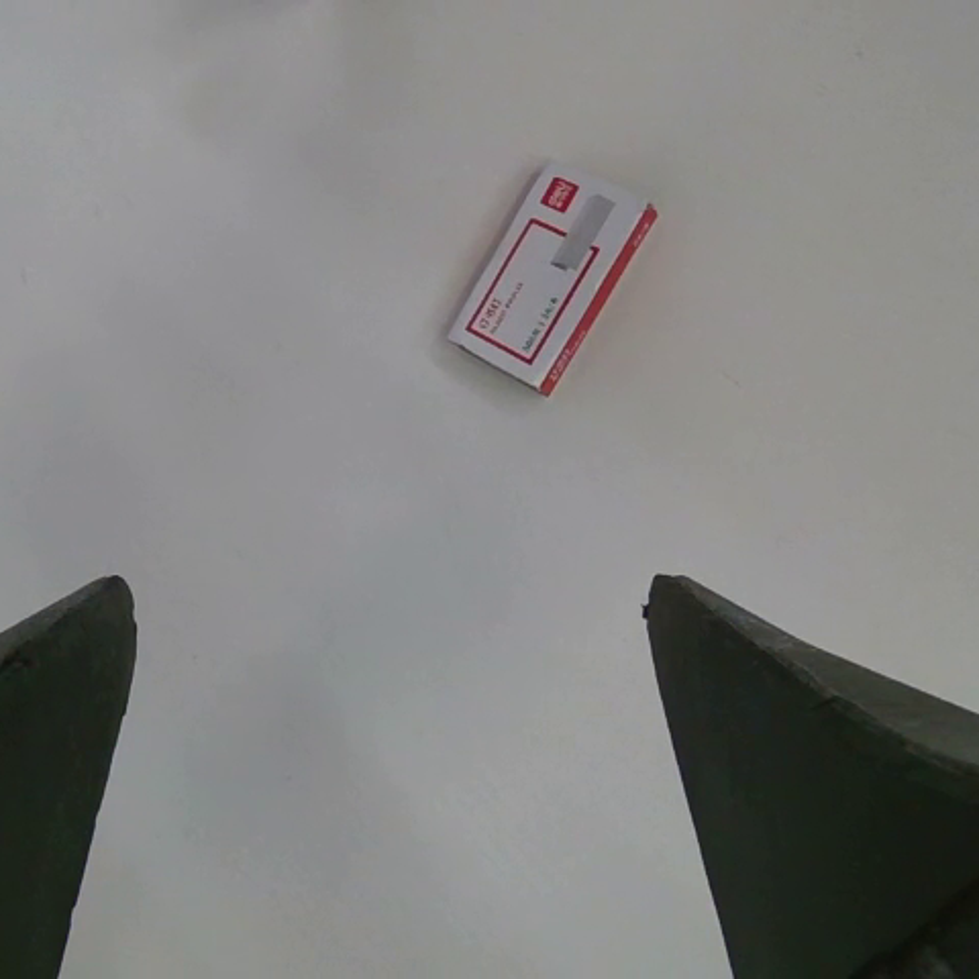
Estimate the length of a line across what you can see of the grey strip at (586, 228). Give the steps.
True size ≈ 2.6 cm
Endpoints: (563, 268), (605, 198)
Size in pixels = √((605 − 563)² + (268 − 198)²) = 82 px
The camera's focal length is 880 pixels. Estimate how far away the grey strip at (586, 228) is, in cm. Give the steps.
Distance from the camera = focal length × true size / size in pixels = 880 × 2.6 / 82 = 27.9 cm
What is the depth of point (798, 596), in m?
0.258
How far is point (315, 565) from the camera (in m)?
0.320
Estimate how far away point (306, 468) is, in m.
0.325
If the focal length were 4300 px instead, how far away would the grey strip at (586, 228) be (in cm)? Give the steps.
Distance from the camera = focal length × true size / size in pixels = 4300 × 2.6 / 82 = 136.3 cm
